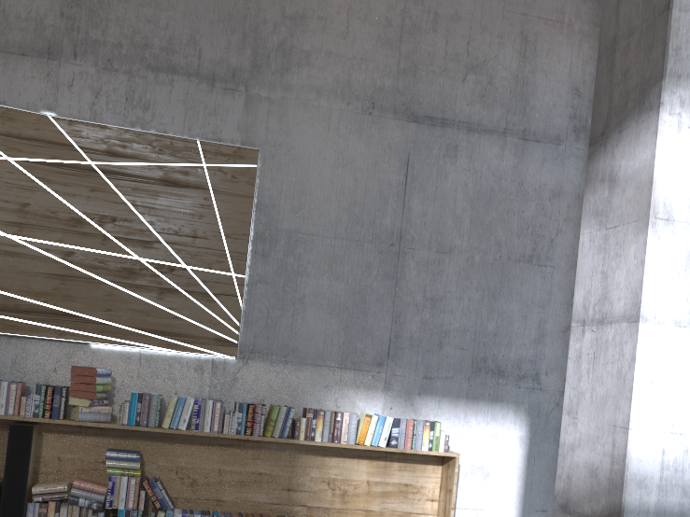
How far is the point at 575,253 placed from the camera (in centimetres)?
648

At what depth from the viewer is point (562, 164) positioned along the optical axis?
6.53 metres

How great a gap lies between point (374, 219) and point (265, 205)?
0.82 m

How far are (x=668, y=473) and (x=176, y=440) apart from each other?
12.4 feet

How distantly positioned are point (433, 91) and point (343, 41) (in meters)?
0.77

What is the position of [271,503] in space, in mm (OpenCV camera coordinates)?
(-534, 1770, 5770)

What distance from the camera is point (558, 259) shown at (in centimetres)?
645

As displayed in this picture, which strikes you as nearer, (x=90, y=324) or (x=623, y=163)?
(x=623, y=163)

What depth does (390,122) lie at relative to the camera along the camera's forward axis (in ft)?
20.6

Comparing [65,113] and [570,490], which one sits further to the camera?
[65,113]

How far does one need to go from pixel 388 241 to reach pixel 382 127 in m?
0.85

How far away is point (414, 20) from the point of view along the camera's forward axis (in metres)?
6.39

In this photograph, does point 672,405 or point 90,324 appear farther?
point 90,324

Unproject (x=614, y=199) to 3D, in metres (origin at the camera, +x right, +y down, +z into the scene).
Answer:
(1.00, -0.22, 3.08)

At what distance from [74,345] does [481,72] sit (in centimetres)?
365

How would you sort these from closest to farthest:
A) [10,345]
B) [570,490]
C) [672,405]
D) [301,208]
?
[672,405], [570,490], [10,345], [301,208]

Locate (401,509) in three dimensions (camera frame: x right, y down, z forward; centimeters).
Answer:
(42, 187, 597)

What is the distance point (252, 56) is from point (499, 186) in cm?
208

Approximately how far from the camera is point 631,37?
3.16 meters

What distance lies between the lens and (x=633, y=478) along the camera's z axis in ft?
8.92

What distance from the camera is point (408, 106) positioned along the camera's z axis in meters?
6.31

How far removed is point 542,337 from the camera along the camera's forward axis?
20.8 feet

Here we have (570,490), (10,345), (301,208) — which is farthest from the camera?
(301,208)
